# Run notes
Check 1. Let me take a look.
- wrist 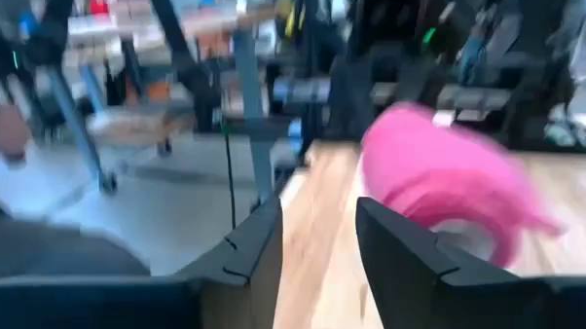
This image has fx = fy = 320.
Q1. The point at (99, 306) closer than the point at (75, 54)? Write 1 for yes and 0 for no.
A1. 1

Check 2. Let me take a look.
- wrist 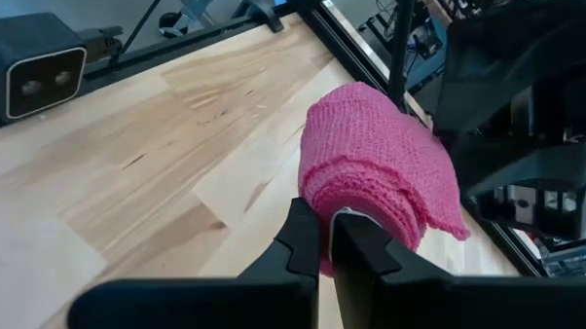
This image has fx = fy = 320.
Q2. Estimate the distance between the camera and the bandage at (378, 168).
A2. Around 97 millimetres.

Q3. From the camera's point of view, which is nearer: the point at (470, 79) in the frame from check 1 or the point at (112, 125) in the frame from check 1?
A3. The point at (470, 79) in the frame from check 1 is closest.

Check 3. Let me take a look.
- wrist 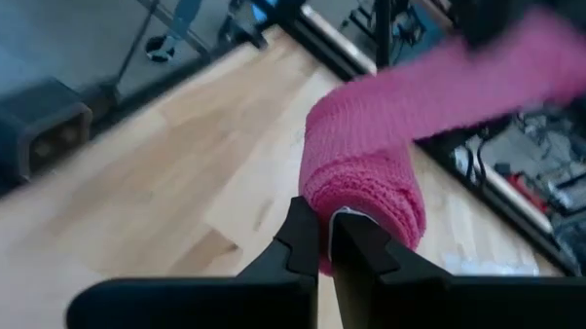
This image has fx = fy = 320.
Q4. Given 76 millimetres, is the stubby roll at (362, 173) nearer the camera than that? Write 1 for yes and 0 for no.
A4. 0

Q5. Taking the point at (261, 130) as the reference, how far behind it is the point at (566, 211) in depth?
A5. Just about 3003 millimetres.

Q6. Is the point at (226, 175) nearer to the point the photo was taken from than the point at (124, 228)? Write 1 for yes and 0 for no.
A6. 0

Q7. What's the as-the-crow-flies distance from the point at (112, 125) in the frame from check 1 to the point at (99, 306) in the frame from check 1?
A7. My estimate is 2162 millimetres.

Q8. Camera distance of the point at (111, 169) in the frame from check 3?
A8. Somewhere near 226 millimetres.

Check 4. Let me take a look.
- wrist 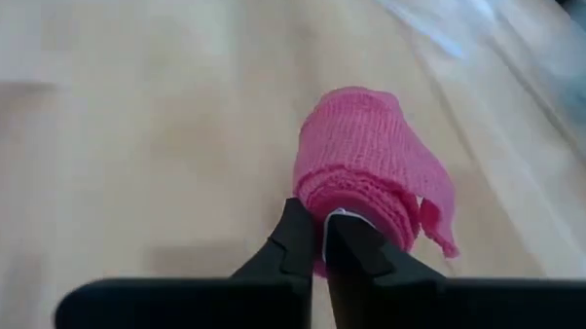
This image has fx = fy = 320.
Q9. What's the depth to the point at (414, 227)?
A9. That's 100 millimetres.

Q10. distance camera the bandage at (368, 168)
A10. Looks like 99 millimetres.

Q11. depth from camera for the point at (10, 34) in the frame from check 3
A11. I'd estimate 1099 millimetres.

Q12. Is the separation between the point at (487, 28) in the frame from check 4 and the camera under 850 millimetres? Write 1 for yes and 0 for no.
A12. 1

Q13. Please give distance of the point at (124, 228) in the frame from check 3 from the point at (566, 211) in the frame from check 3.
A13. Around 4371 millimetres, point to point.

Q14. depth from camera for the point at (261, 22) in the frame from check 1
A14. The depth is 1346 millimetres.

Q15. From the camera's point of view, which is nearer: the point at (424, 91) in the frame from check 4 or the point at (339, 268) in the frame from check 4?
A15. The point at (339, 268) in the frame from check 4 is closest.

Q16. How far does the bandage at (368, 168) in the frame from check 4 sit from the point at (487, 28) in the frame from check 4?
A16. Estimated: 353 millimetres.

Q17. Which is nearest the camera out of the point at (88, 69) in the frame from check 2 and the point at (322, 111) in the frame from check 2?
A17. The point at (322, 111) in the frame from check 2 sits closer.

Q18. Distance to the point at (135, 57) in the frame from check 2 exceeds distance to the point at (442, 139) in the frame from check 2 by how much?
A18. I'd say 120 millimetres.

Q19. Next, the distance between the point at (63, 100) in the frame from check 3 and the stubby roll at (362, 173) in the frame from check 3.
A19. About 176 millimetres, straight-line.

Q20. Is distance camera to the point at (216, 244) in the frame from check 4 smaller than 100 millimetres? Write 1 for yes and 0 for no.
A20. 0

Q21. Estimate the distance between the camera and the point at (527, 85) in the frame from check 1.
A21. About 464 millimetres.

